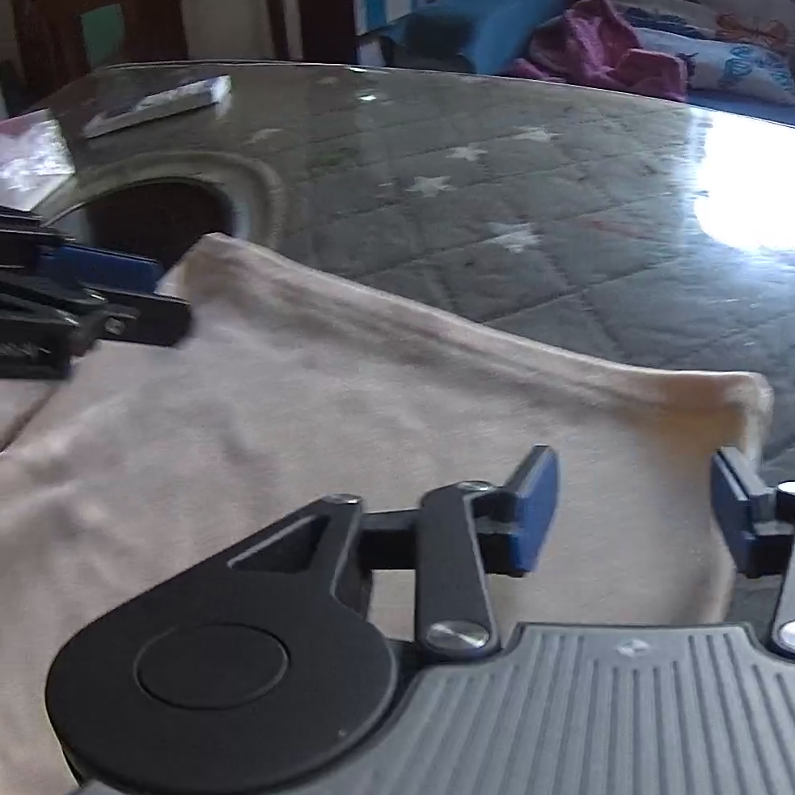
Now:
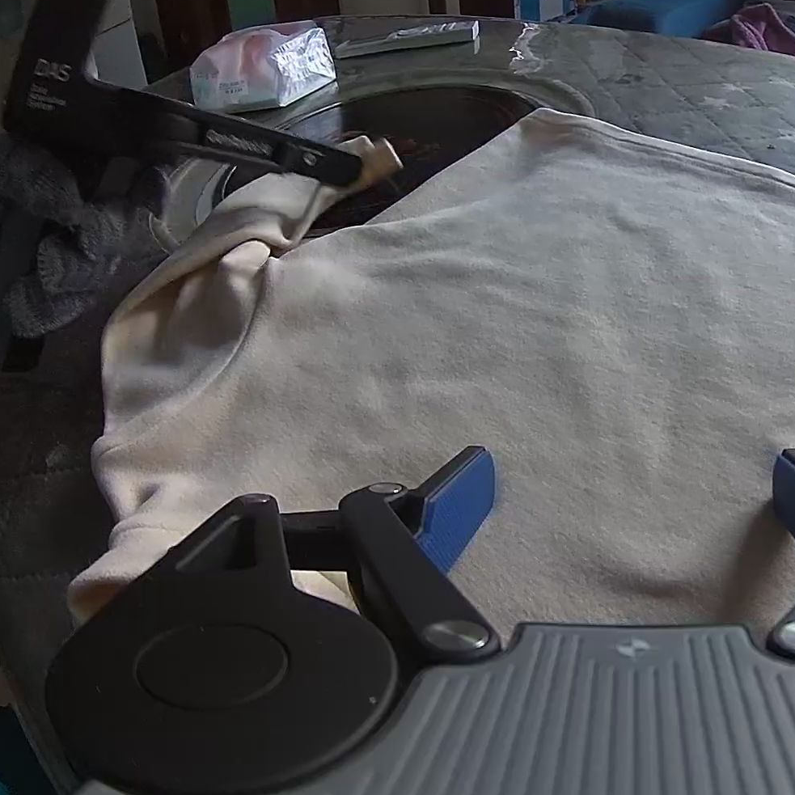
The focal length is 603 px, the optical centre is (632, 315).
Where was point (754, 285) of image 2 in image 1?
hidden
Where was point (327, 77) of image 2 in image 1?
[63, 174]
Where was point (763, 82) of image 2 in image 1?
[509, 137]
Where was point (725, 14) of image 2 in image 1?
[558, 10]
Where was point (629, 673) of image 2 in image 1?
on the gripper
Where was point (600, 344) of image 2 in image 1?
hidden
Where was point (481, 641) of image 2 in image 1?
on the gripper
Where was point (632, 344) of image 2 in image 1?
hidden
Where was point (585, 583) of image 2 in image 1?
out of view
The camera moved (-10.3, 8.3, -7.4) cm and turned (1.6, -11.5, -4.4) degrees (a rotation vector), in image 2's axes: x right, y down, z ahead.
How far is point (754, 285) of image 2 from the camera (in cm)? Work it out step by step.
In image 1: hidden, so can't triangulate
Depth ≈ 23.6 cm
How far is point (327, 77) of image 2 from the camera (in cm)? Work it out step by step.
In image 1: (63, 174)
Lens distortion: too large to triangulate
Depth ≈ 47.5 cm
